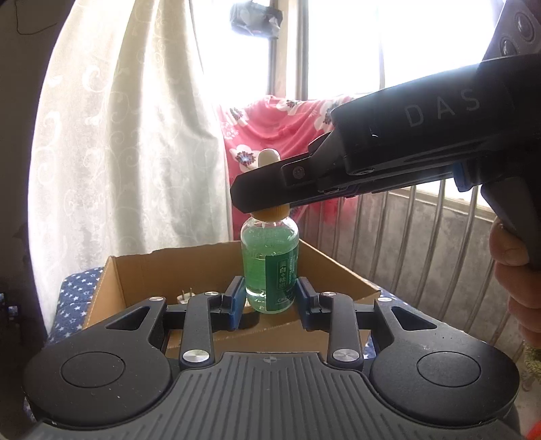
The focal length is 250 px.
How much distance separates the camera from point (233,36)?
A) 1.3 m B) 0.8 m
A
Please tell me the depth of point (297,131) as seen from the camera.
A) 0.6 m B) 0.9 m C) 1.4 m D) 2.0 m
C
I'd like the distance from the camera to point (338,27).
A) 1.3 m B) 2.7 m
A
